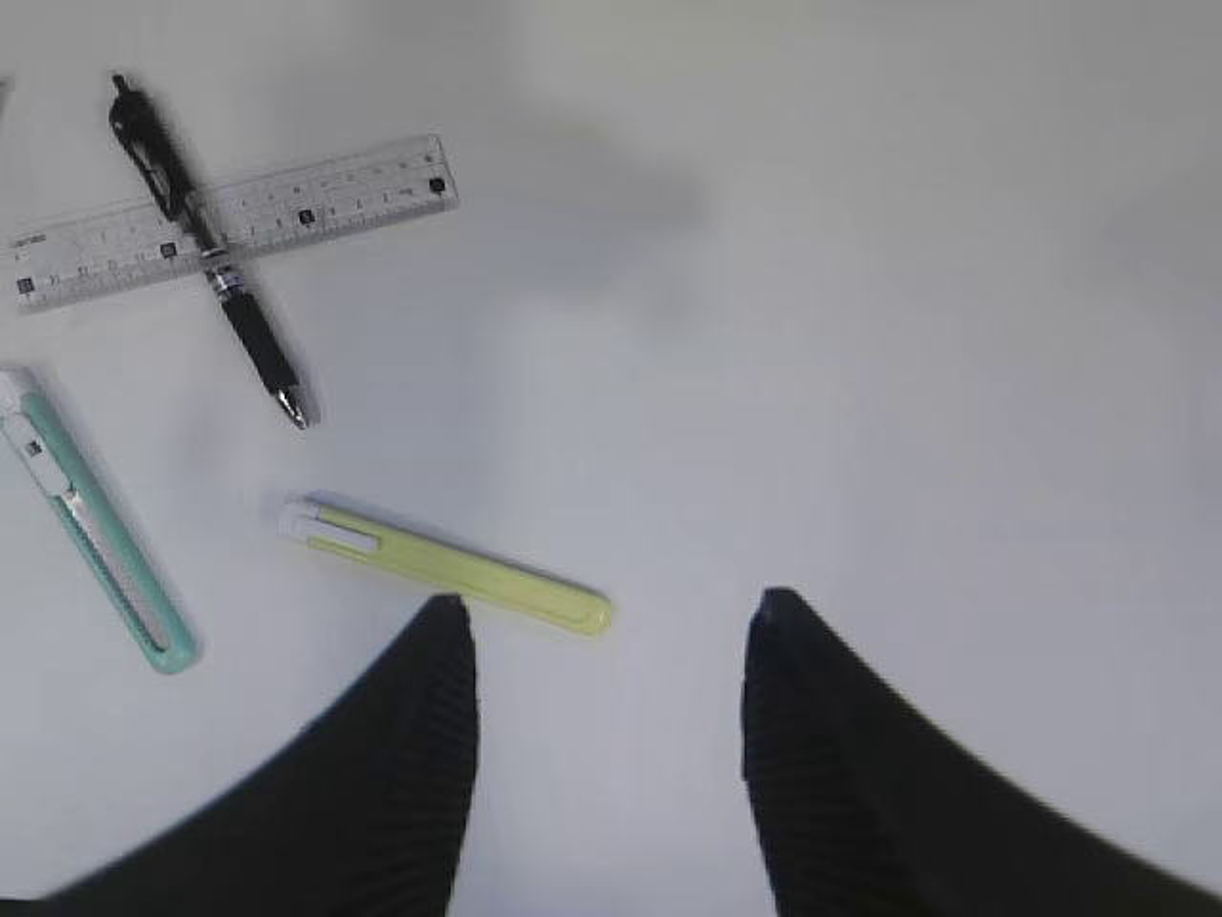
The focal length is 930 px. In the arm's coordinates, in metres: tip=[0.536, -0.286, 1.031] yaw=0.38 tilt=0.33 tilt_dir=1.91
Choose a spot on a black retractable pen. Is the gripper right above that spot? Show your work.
Black retractable pen: at (138, 128)
Where the gripper would land: (585, 430)
Offset right in the picture ≈ -0.162 m
Offset up in the picture ≈ 0.112 m
Picture right, in the arm's axes = (cos(yaw), sin(yaw)) = (cos(0.38), sin(0.38)) = (0.929, 0.371)
Picture up, in the arm's axes = (-sin(yaw), cos(yaw)) = (-0.371, 0.929)
Move = offset right × picture right + offset up × picture up = -0.162 × (0.929, 0.371) + 0.112 × (-0.371, 0.929) = (-0.192, 0.044) m
Goal = tip + move = (0.536, -0.286) + (-0.192, 0.044) = (0.344, -0.242) m
Distance to move = √((-0.192)² + 0.044²) = 0.197 m
Lined up (within 0.02 m)? 0.197 ≥ 0.02, so no
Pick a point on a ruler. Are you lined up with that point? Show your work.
Ruler: at (73, 258)
Where the gripper would land: (585, 430)
Offset right in the picture ≈ -0.183 m
Offset up in the picture ≈ 0.065 m
Picture right, in the arm's axes = (cos(yaw), sin(yaw)) = (cos(0.38), sin(0.38)) = (0.929, 0.371)
Picture up, in the arm's axes = (-sin(yaw), cos(yaw)) = (-0.371, 0.929)
Move = offset right × picture right + offset up × picture up = -0.183 × (0.929, 0.371) + 0.065 × (-0.371, 0.929) = (-0.194, -0.008) m
Goal = tip + move = (0.536, -0.286) + (-0.194, -0.008) = (0.342, -0.294) m
Distance to move = √((-0.194)² + (-0.008)²) = 0.194 m
Lined up (within 0.02 m)? 0.194 ≥ 0.02, so no
